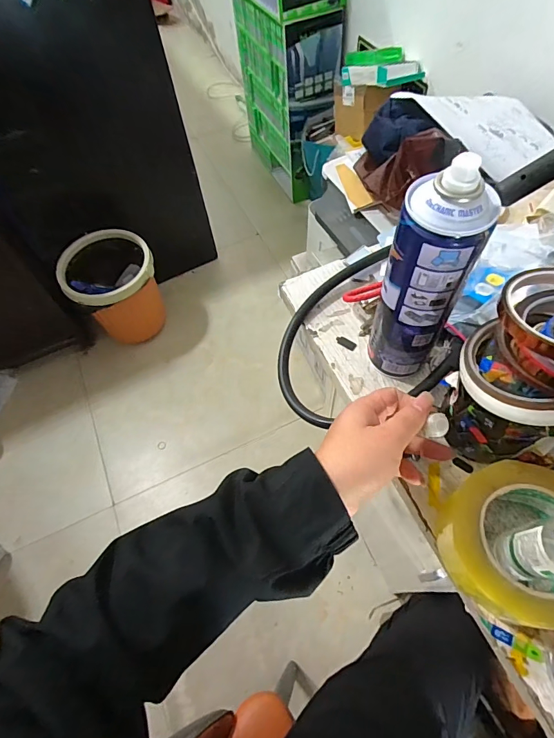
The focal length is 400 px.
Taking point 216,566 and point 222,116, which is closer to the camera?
point 216,566

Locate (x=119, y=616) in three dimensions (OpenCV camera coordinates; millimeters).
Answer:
(-104, 163, 263)

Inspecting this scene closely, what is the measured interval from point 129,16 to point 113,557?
1.226m

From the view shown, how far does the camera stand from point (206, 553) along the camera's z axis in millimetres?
264

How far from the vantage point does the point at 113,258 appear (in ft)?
4.374

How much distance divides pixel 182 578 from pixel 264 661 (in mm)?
830

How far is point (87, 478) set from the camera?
1160mm

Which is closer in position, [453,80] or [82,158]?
[453,80]

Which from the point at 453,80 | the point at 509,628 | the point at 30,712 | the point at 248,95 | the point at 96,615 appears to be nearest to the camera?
the point at 30,712

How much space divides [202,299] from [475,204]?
1.340m

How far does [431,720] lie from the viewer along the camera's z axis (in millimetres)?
489

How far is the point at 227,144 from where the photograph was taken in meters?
2.001

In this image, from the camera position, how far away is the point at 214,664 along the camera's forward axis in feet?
2.914

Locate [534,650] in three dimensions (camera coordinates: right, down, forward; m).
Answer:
(0.198, 0.216, 0.307)

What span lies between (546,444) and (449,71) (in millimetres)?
1004

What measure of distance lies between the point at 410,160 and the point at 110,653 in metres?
0.742

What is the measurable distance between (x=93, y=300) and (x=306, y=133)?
3.070 ft

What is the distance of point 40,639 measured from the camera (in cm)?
25.1

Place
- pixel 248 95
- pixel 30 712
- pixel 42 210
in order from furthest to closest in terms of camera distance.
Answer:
pixel 248 95
pixel 42 210
pixel 30 712

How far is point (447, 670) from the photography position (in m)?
0.519

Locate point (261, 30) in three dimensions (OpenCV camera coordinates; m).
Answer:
(-0.054, -1.155, 1.364)

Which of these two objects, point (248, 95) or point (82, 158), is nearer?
point (82, 158)

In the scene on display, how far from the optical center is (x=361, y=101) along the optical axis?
1.124 m
